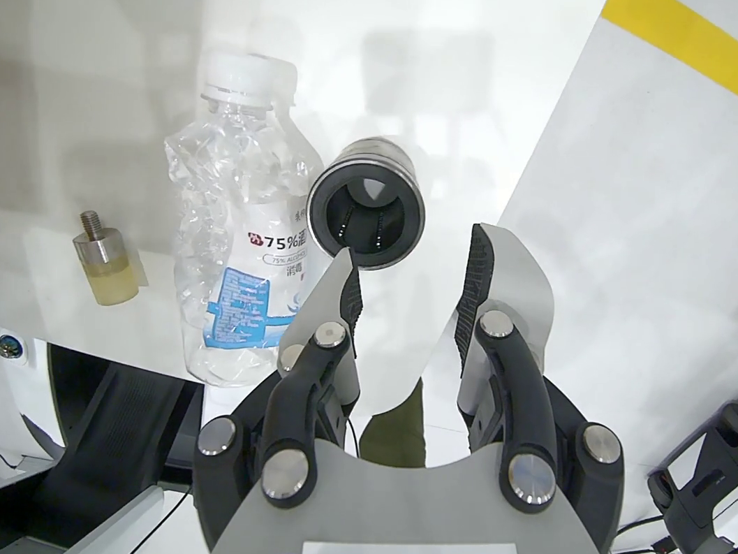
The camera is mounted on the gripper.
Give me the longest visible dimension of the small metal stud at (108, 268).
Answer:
0.061 meters
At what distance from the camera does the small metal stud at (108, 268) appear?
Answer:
0.210 meters
